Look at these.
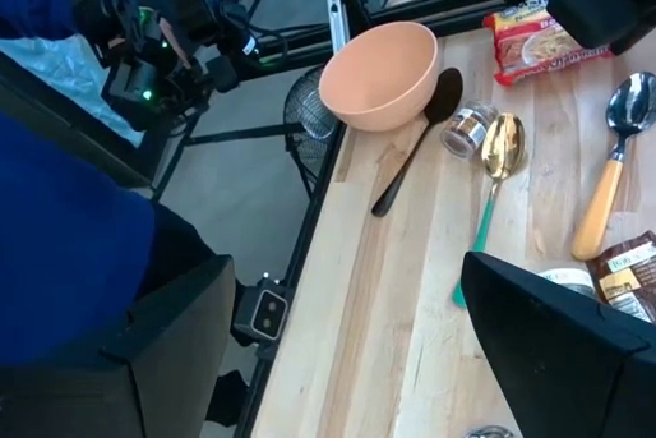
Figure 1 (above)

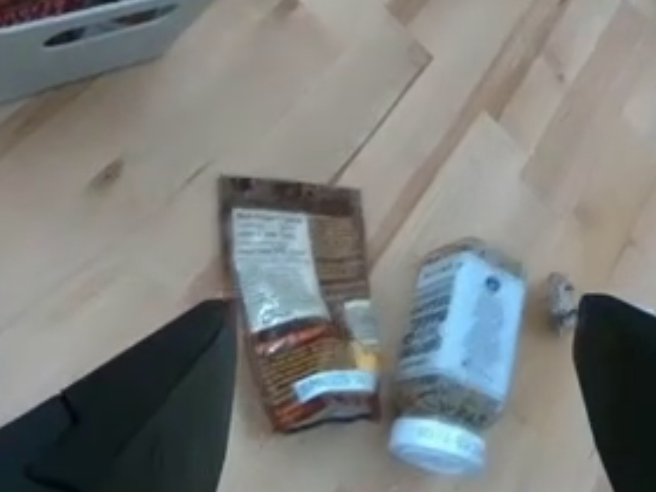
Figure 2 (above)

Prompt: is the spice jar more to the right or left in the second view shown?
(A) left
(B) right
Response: B

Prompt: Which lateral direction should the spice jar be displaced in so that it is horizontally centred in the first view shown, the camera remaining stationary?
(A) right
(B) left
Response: B

